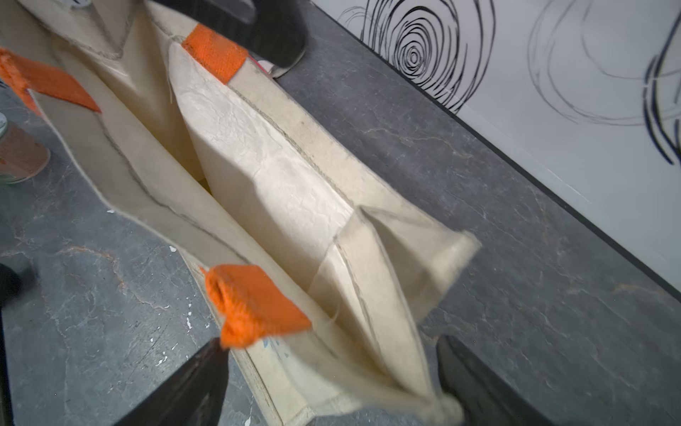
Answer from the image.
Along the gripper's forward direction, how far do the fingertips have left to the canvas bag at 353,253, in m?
0.034 metres
